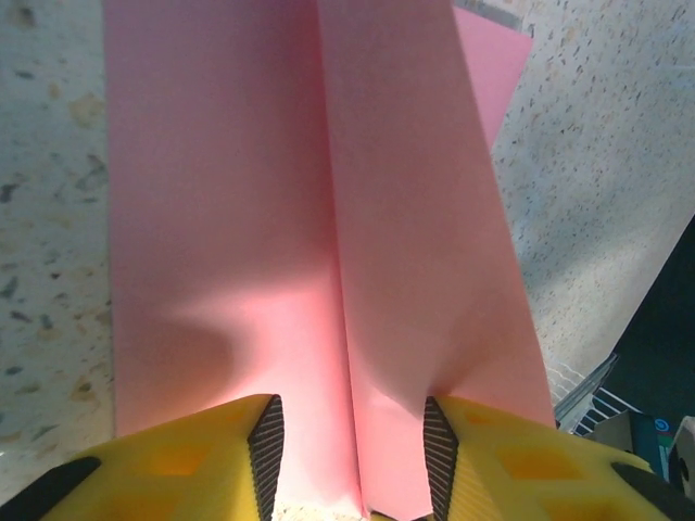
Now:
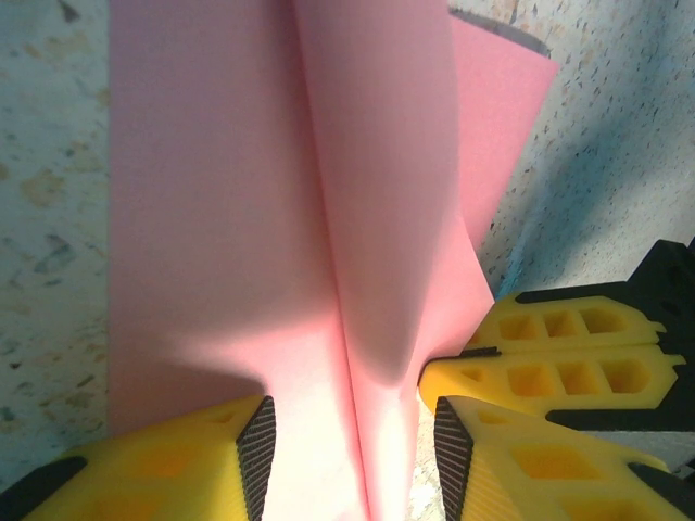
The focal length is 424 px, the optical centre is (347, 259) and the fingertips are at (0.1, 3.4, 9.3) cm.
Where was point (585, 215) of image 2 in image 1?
[572, 194]
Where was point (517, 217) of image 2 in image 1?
[506, 188]
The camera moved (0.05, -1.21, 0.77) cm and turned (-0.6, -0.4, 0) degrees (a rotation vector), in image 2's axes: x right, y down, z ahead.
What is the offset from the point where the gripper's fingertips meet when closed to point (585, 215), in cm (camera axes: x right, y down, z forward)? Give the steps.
Match in image 1: (572, 194)
Lens distortion: small
Corrected for the turn = (572, 194) rotated by (0.6, 0.4, 0) degrees = (576, 189)
Parallax in y = 189 - 215 = -26 px
Pixels from centre = 189 - 259 = -70 px
Depth = (focal length * move down - pixels from centre * move ahead) / parallax = (424 * (-1.21) - (-70) * 0.77) / (-26) = (-513.04 - (-53.9)) / (-26) = -459.14 / (-26) = 17.7 cm
Right of the camera ≈ 10.1 cm
Down from the camera ≈ -1.9 cm
From the fingertips = (right, down, depth) - fingertips = (10.1, -1.9, 17.7) - (0.1, 3.4, 9.3) = (10.0, -5.3, 8.4) cm
Between the fingers? no
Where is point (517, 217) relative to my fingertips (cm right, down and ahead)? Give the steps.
Match in image 1: (506, 188)
Lens distortion: small
Corrected for the turn = (506, 188) rotated by (0.6, 0.4, 0) degrees = (510, 183)
Parallax in y = 183 - 217 = -34 px
Pixels from centre = 183 - 259 = -76 px
Depth = (focal length * move down - pixels from centre * move ahead) / parallax = (424 * (-1.21) - (-76) * 0.77) / (-34) = (-513.04 - (-58.52)) / (-34) = -454.52 / (-34) = 13.4 cm
Right of the camera = (x - centre x) * depth / focal length = (517 - 347) * 13.4 / 424 = 5.4 cm
Down from the camera = (y - centre y) * depth / focal length = (217 - 259) * 13.4 / 424 = -1.3 cm
From the fingertips = (right, down, depth) - fingertips = (5.4, -1.3, 13.4) - (0.1, 3.4, 9.3) = (5.3, -4.7, 4.1) cm
Between the fingers? no
